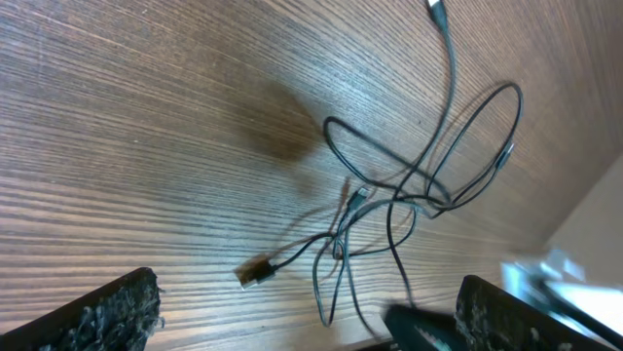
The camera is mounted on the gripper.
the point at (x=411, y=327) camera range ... 23.3 cm
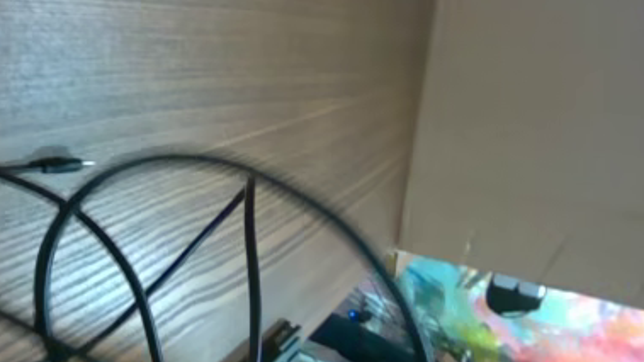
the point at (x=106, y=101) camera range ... 29.7 cm
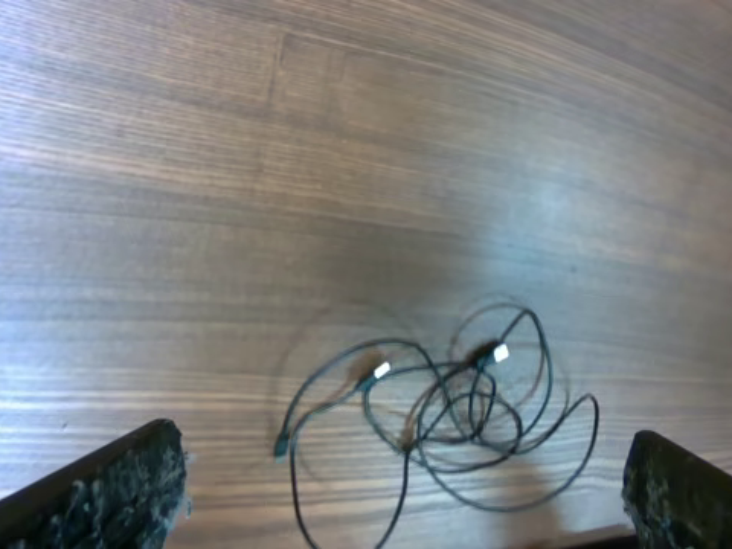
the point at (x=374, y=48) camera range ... 30.5 cm
